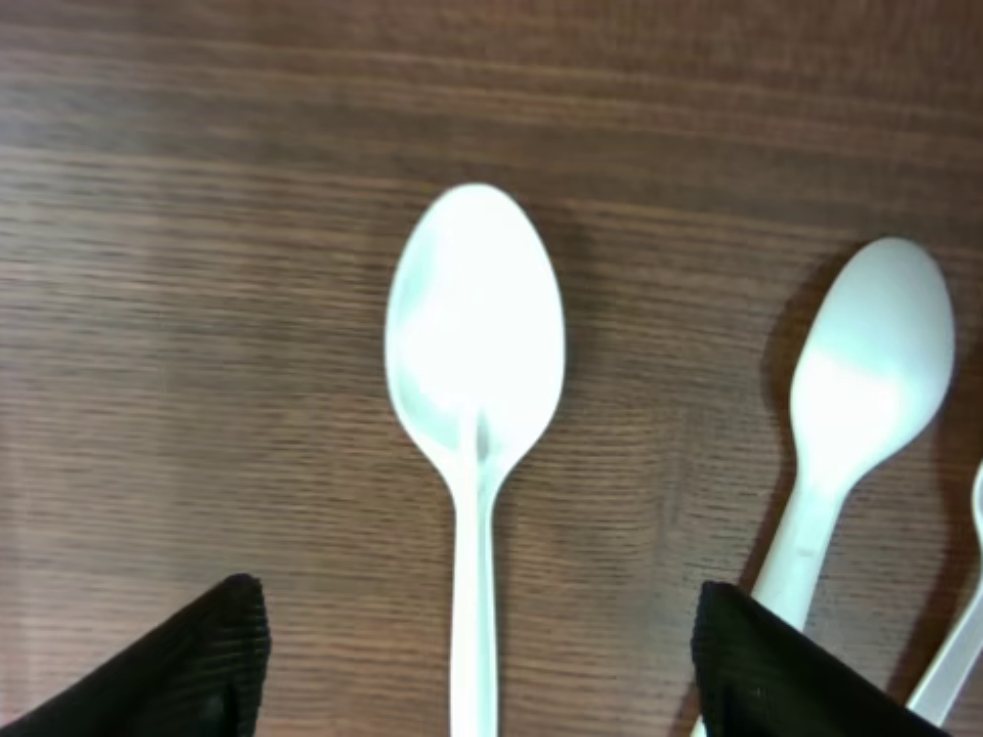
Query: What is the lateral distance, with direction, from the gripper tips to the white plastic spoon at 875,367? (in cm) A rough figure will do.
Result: Just about 8 centimetres right.
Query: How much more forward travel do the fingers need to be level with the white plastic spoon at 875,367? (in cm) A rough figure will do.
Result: Around 6 centimetres to go.
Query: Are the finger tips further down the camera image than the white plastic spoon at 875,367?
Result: Yes.
